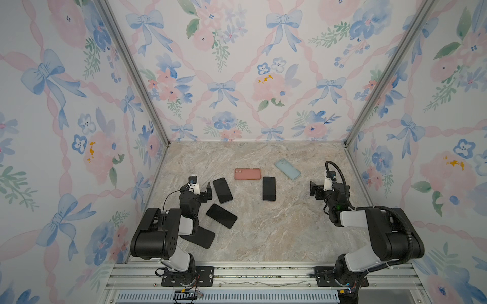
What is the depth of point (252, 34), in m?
0.808
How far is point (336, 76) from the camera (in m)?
0.939
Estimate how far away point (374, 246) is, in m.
0.493
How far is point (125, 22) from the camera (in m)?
0.759
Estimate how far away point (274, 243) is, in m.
0.843
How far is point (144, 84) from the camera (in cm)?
95.1
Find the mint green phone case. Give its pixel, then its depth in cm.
(293, 173), 109.0 cm
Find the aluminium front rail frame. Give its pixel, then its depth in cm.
(277, 279), 76.1 cm
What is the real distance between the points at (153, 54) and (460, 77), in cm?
115.3
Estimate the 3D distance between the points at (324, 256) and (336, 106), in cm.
78.2
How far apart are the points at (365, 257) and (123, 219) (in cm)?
93.3
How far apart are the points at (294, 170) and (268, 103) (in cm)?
40.9
